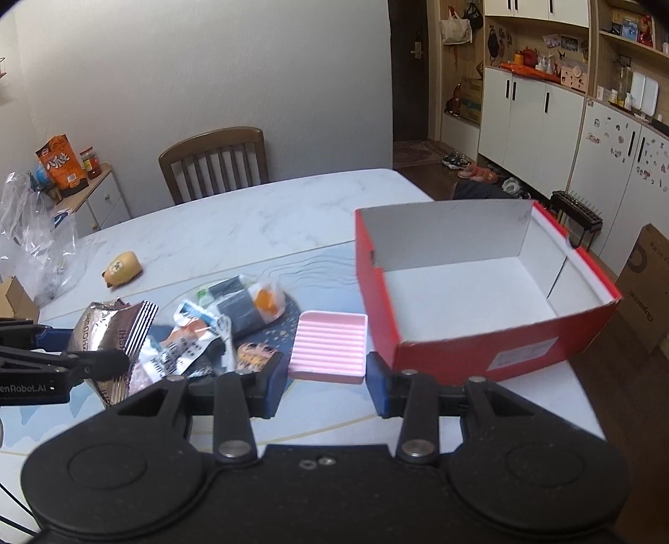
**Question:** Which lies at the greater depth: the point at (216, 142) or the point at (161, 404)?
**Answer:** the point at (216, 142)

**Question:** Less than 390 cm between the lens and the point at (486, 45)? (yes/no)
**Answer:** yes

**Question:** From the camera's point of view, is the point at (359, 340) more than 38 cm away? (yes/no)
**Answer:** no

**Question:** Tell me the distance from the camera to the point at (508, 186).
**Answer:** about 206.4 cm

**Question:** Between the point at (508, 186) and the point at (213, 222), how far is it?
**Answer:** about 229.7 cm

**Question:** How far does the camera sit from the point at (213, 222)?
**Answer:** about 60.3 cm

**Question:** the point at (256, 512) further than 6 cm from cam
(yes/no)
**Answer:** no

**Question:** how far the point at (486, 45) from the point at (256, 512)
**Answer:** about 285.7 cm

